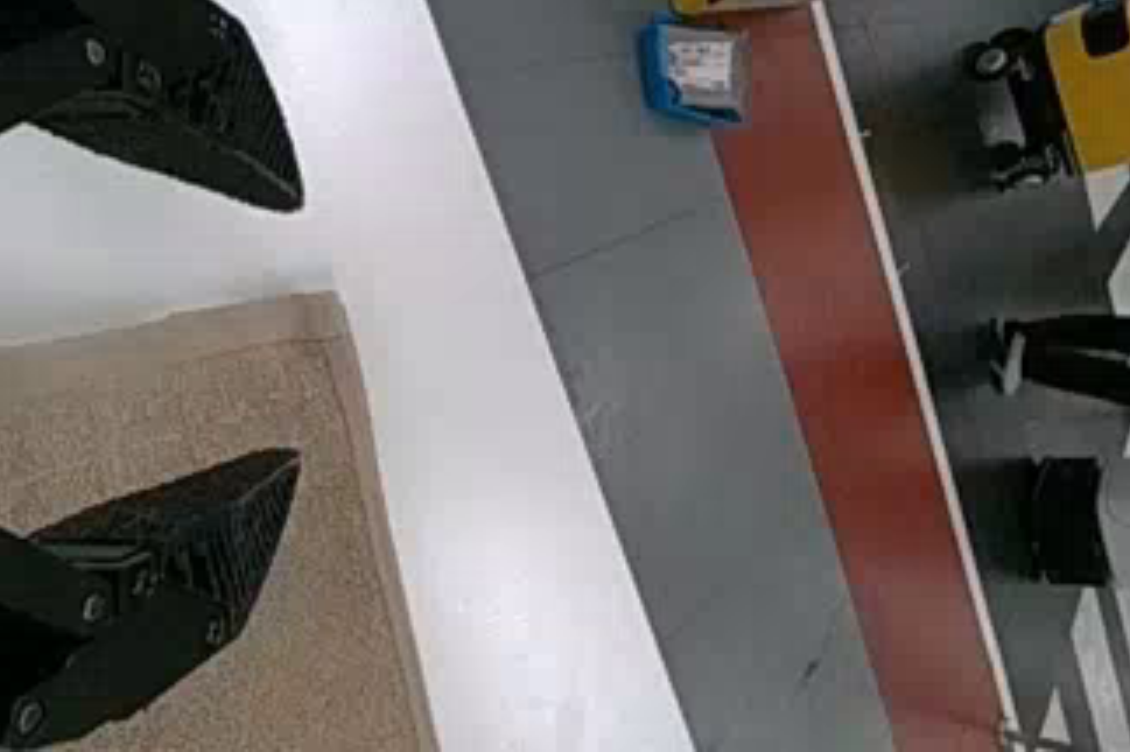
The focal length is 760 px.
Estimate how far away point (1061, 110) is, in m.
3.618
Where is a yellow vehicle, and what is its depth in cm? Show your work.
Pixel: (1082, 71)
Opposite edges: (1057, 16), (1097, 168)
Size in pixels = sqrt((1097 - 1057)^2 + (168 - 16)^2) = 157 px
Actual size: about 73.8 cm
Distance = focal length * actual size / size in pixels = 760 * 73.8 / 157 = 357.2 cm
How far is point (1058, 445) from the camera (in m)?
3.982
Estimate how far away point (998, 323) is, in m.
3.562
